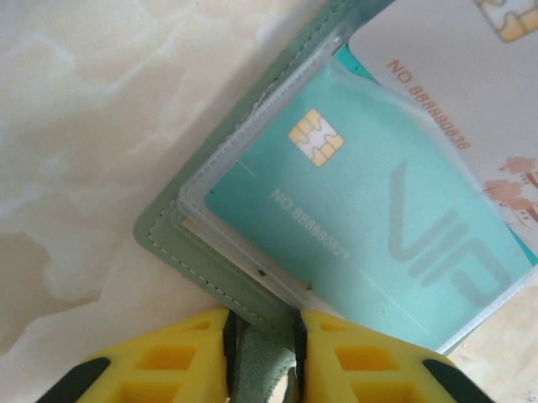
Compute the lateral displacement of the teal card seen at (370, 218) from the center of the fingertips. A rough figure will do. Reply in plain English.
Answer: The lateral shift required before the jaws line up with the teal card seen at (370, 218) is 1 inch right.
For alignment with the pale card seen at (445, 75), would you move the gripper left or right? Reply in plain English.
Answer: Compared with the jaws, the pale card seen at (445, 75) is off to the right.
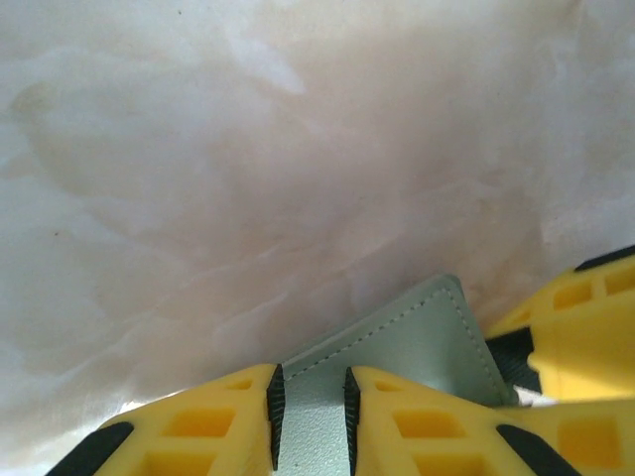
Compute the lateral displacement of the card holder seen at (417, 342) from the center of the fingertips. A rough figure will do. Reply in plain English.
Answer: The lateral shift required before the jaws line up with the card holder seen at (417, 342) is 1 inch right.
